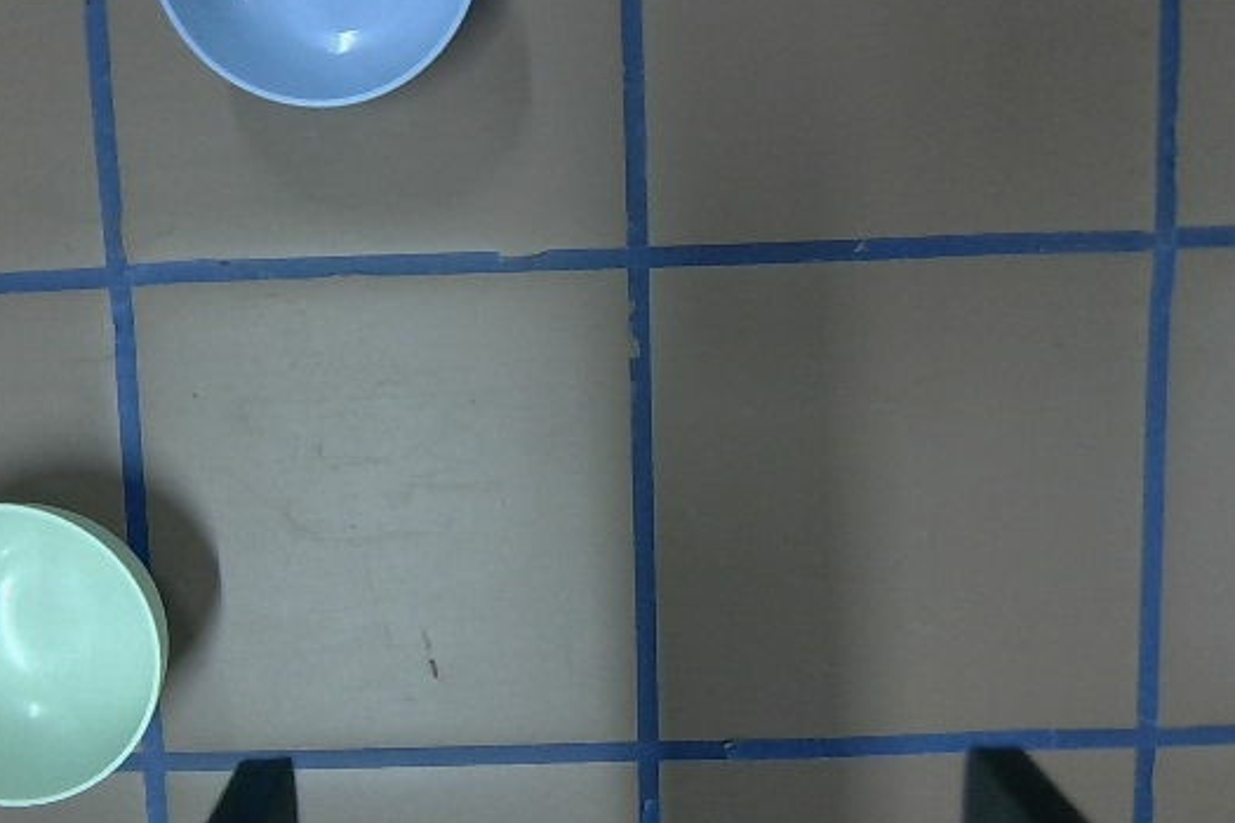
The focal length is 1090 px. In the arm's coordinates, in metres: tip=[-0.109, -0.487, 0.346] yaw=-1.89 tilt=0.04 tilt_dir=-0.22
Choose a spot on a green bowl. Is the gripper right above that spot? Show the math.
Green bowl: pixel (5, 621)
Where the gripper would land: (574, 454)
Error right in the picture ~ -0.272 m
Error up in the picture ~ -0.074 m
Picture right, in the arm's axes = (cos(yaw), sin(yaw)) = (cos(-1.89), sin(-1.89)) = (-0.314, -0.949)
Picture up, in the arm's axes = (-sin(yaw), cos(yaw)) = (0.949, -0.314)
Move = error right * picture right + error up * picture up = -0.272 * (-0.314, -0.949) + (-0.074) * (0.949, -0.314) = (0.015, 0.281) m
New position = tip + move = (-0.109, -0.487) + (0.015, 0.281) = (-0.094, -0.206) m
Length of the move = sqrt(0.015**2 + 0.281**2) = 0.281 m
Lined up (within 0.02 m)? 0.281 >= 0.02, so no
